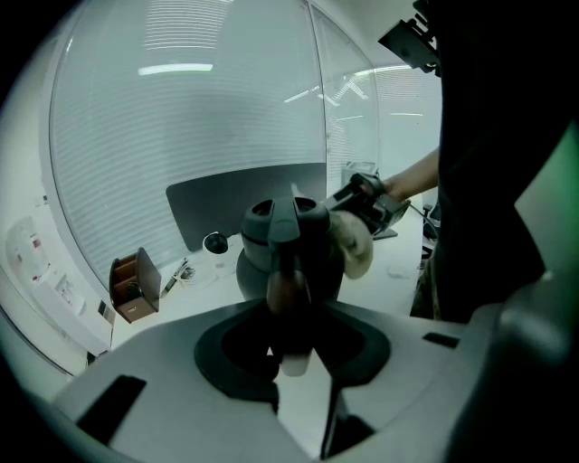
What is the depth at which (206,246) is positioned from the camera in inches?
12.27

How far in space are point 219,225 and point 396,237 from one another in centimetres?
66.9

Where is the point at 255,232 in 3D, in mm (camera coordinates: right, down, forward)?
(-28, 1, 110)

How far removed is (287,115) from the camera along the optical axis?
0.54 meters

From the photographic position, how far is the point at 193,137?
349mm

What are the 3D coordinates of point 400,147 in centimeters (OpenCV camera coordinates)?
(139.3, -105.6, 126.5)

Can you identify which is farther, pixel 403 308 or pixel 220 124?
pixel 220 124

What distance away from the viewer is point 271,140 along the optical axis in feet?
1.79

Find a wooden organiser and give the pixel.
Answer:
[129,285]

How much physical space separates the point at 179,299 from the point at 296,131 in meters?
0.83

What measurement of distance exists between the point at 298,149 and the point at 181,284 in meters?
0.77

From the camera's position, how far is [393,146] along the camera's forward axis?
130.5 centimetres

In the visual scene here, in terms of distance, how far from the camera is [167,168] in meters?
0.33

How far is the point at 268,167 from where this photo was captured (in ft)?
1.74

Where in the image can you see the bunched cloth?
[355,245]

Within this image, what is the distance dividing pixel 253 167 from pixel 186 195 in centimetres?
29.4

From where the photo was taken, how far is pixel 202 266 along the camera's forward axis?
385 mm

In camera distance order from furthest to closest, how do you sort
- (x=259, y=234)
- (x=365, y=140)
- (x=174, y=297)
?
(x=365, y=140) → (x=174, y=297) → (x=259, y=234)

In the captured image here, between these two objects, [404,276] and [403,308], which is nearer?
[403,308]
